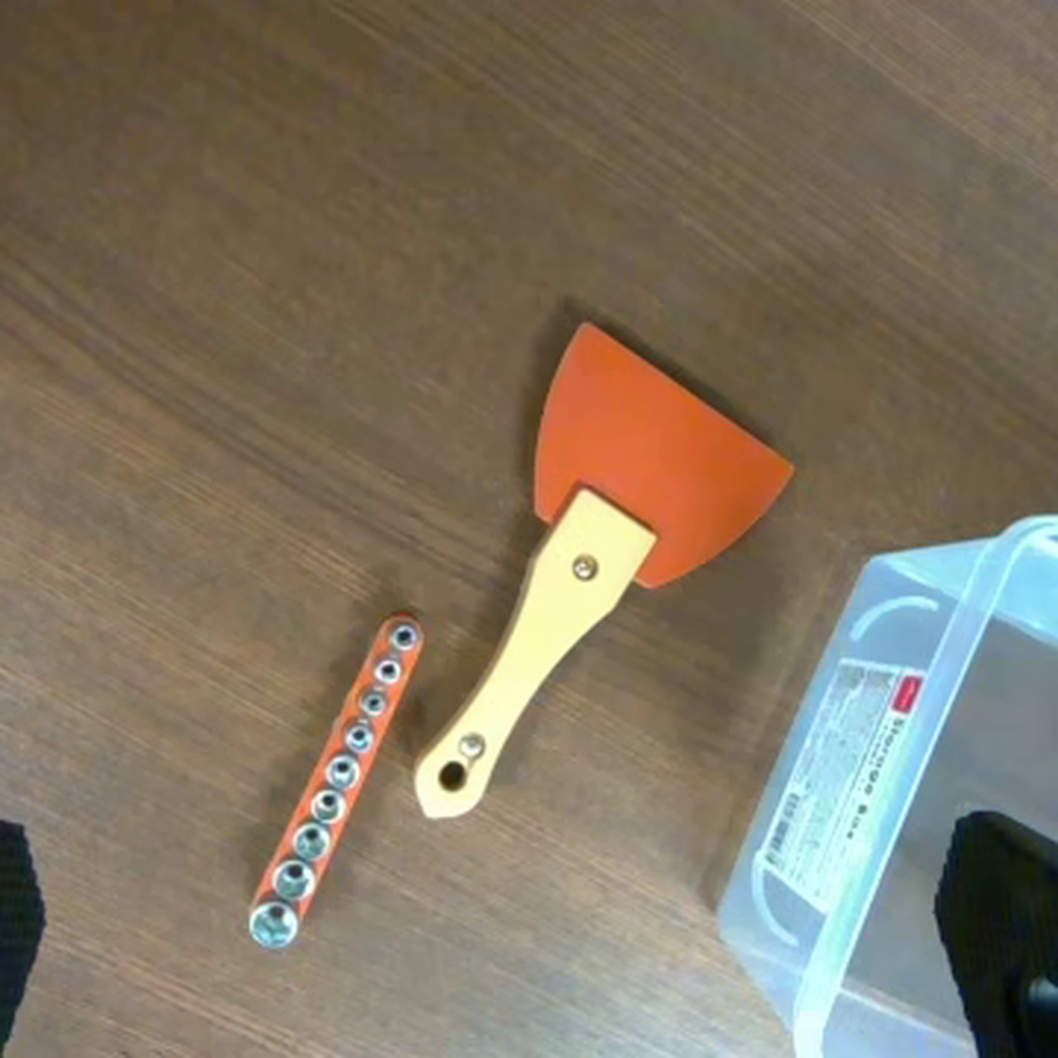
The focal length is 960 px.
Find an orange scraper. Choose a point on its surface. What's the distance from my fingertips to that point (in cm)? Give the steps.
Where the fingertips would meet: at (487, 869), depth ~ 9.5 cm
Orange scraper: at (659, 480), depth ~ 35.6 cm
Ahead = object depth - fingertip depth = 35.6 - 9.5 = 26.1 cm
Right of the fingertips ~ 6.1 cm
Down from the fingertips ~ -5.3 cm
Total distance = sqrt(ahead**2 + right**2 + down**2) = sqrt(26.1**2 + 6.1**2 + (-5.3)**2) = 27.3 cm
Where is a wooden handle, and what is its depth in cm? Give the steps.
Location: (595, 548)
Opposite edges: (424, 806), (620, 512)
Size in pixels = sqrt((620 - 424)**2 + (806 - 512)**2) = 353 px
Actual size ~ 12.7 cm
Distance from the camera = focal length * actual size / size in pixels = 960 * 12.7 / 353 = 34.5 cm
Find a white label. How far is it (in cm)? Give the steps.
Location: (824, 827)
Opposite edges: (800, 895), (883, 666)
Size in pixels = sqrt((883 - 800)**2 + (895 - 666)**2) = 244 px
Actual size ~ 8.0 cm
Distance from the camera = focal length * actual size / size in pixels = 960 * 8.0 / 244 = 31.5 cm
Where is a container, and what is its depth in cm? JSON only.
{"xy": [1053, 686], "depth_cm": 39.1}
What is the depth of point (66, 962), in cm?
33.2
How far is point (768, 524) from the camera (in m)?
0.377
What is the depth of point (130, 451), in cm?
34.2
